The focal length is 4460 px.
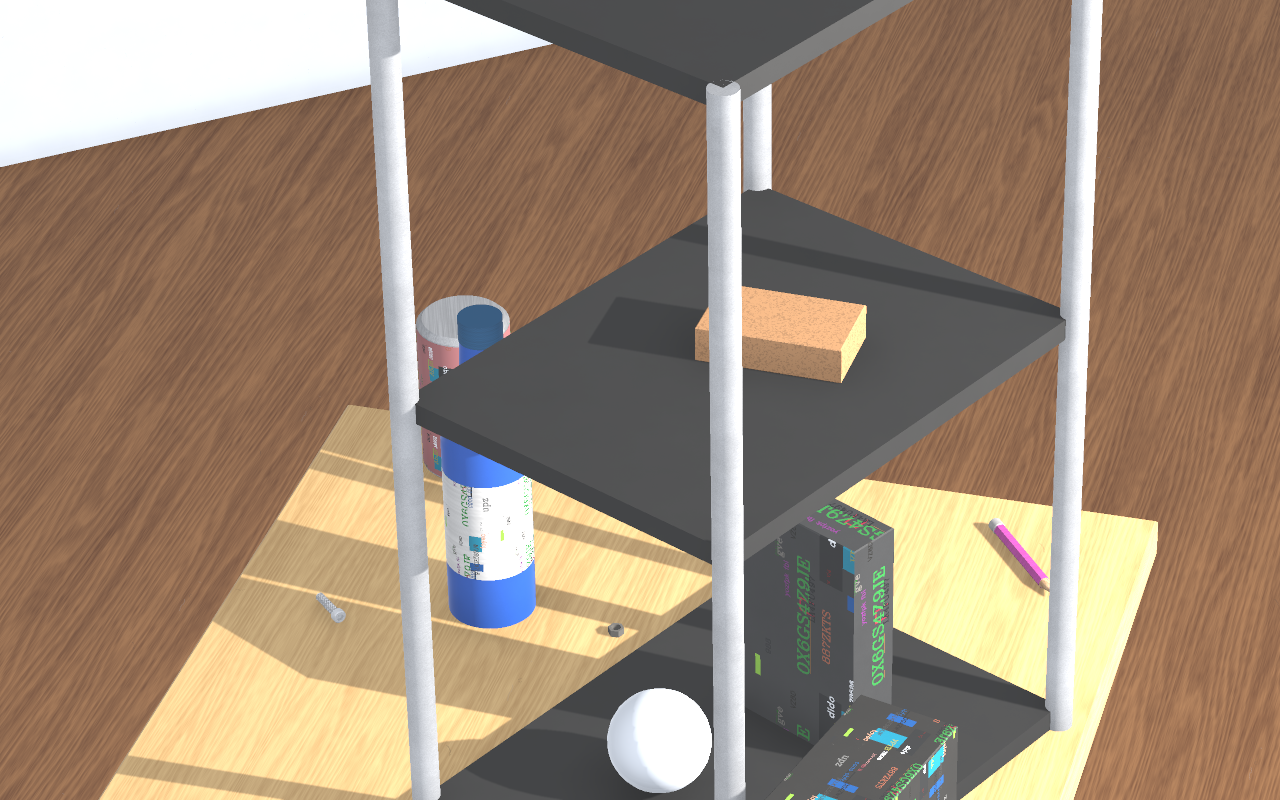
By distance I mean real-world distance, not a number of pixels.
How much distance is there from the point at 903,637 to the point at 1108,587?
0.537 ft

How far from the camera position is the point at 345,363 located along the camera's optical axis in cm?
490.9

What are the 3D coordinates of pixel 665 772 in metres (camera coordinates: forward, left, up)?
(2.814, -0.016, -0.235)

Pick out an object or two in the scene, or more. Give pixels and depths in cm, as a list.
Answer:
- box (819, 620): 283.1 cm

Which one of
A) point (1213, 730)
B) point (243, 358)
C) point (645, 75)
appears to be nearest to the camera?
point (645, 75)

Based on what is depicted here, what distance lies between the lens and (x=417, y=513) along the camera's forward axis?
2.727 m

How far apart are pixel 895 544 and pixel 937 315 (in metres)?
0.379

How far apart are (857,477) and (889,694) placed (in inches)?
11.09

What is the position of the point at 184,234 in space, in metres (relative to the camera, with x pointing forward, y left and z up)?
(5.151, 0.526, 0.191)

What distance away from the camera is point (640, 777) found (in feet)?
9.251

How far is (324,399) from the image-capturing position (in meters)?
4.848

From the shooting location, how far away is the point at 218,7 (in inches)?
208.85

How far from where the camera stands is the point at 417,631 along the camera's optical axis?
9.098 ft

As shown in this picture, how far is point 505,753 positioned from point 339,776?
0.109m

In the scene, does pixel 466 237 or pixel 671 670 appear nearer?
pixel 671 670

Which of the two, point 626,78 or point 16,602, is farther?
point 626,78

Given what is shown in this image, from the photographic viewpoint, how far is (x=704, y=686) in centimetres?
294.6

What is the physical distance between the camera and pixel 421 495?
2723 mm
